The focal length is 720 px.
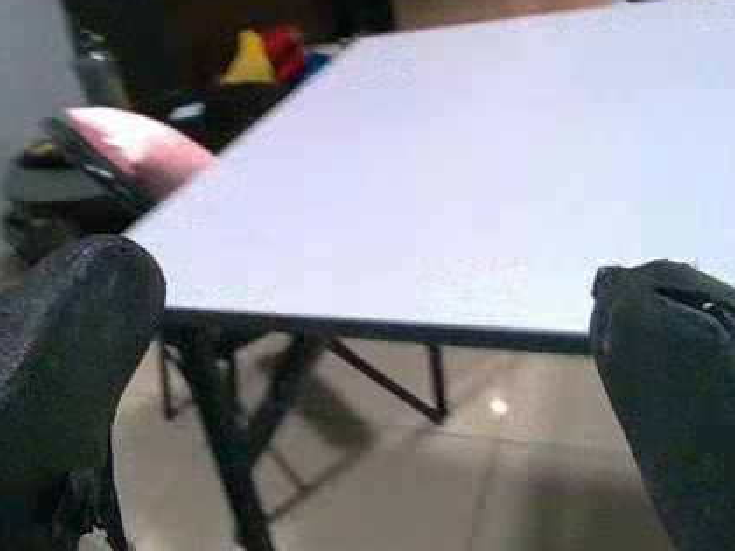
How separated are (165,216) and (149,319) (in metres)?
0.552

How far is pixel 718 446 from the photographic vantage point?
3.01 inches

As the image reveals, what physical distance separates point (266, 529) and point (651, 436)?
0.708m

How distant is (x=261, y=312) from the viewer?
0.455m

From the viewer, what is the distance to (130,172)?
0.885 meters

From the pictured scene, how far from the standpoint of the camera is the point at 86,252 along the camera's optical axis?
0.287ft

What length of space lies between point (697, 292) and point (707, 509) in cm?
2.3

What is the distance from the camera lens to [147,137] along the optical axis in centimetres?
91.9

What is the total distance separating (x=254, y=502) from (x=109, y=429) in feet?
2.197

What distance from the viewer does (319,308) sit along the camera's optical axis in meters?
0.444

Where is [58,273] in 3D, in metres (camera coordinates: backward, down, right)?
(-0.082, 0.000, -0.036)

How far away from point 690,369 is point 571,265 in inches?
14.20

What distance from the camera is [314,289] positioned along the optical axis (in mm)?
466

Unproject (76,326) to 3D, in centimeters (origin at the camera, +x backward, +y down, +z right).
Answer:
(-7.5, 0.6, -3.1)

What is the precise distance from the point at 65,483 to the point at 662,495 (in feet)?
0.214

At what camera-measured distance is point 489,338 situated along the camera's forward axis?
0.399 m

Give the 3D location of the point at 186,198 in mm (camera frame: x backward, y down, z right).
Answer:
(-652, -71, -168)

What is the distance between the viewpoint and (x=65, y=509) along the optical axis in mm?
70
